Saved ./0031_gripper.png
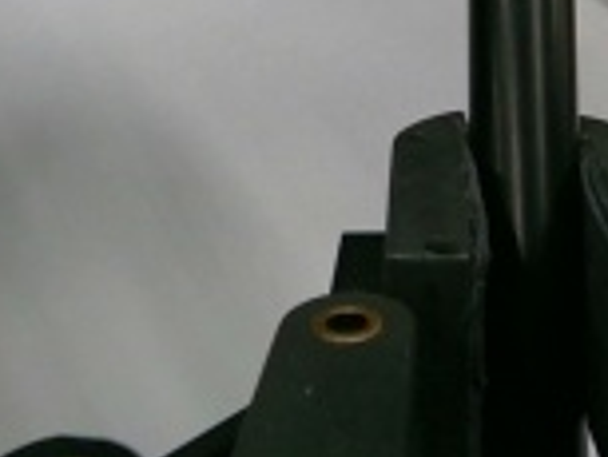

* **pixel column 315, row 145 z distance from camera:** 0.29 m
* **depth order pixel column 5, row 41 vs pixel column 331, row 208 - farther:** Pixel column 5, row 41
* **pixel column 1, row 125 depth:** 0.31 m
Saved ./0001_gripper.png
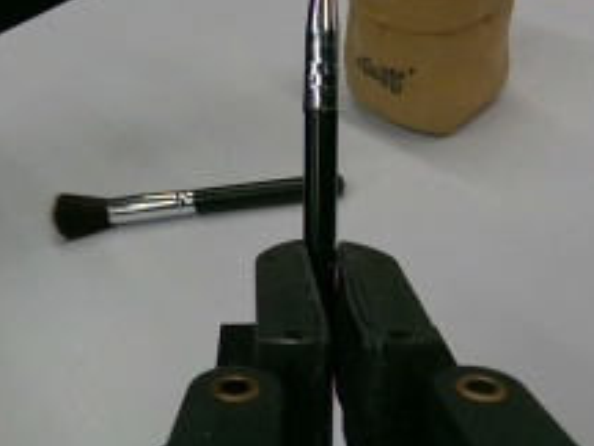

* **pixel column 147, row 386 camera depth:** 0.23 m
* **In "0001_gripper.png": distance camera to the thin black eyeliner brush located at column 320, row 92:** 0.09 m
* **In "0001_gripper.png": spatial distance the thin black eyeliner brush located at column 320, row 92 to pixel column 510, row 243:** 0.19 m
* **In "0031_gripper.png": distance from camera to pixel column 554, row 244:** 0.08 m
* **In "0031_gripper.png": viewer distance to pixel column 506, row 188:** 0.08 m
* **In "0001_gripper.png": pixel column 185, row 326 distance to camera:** 0.25 m
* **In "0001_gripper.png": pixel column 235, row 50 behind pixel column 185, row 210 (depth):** 0.12 m
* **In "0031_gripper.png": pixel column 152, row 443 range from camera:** 0.22 m
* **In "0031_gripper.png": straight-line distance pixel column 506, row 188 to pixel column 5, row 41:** 0.30 m
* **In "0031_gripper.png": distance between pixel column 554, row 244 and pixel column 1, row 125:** 0.26 m
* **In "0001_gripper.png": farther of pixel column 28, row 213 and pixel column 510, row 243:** Pixel column 28, row 213
